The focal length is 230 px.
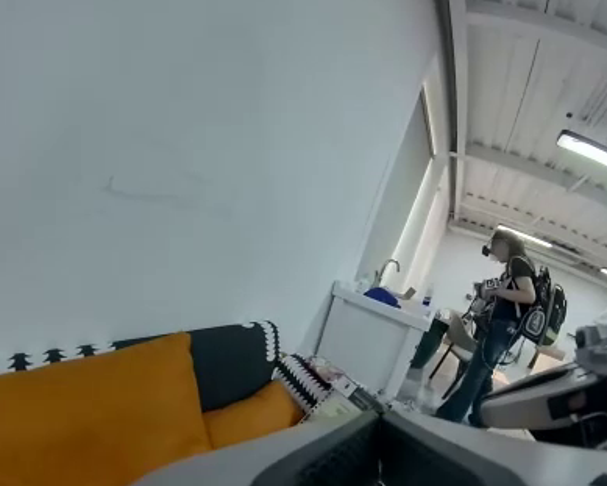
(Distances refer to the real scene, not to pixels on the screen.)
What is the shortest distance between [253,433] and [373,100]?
1.29 meters

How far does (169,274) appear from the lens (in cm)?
52.0

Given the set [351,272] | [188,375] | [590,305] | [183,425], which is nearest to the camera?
[183,425]

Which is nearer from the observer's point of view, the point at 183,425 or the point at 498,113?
the point at 183,425

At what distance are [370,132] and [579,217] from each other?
412.4cm

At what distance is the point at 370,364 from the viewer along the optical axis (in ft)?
3.25

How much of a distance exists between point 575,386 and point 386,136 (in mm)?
1319

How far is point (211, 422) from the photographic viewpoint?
45.1cm

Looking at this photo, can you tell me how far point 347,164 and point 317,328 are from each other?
0.78 m

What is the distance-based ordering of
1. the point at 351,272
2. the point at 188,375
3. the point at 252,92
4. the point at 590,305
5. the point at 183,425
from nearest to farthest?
the point at 183,425
the point at 188,375
the point at 252,92
the point at 351,272
the point at 590,305

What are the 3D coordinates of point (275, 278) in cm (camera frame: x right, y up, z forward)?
(-9.7, -11.9, 81.2)

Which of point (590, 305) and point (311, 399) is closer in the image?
point (311, 399)

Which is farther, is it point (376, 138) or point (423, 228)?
point (423, 228)

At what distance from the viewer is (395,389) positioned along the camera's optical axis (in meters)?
0.90

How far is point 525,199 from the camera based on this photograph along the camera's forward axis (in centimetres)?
286.4

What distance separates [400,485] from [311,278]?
937mm

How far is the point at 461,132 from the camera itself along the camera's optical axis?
222.5 cm

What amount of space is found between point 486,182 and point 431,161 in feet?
4.36

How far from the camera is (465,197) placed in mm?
3903

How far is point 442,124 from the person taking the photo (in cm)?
211.7

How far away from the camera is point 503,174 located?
2.69 m

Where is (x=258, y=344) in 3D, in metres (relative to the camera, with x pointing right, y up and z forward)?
(-0.150, -0.303, 0.694)

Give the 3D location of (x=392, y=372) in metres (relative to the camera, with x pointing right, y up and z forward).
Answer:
(0.395, -0.600, 0.926)
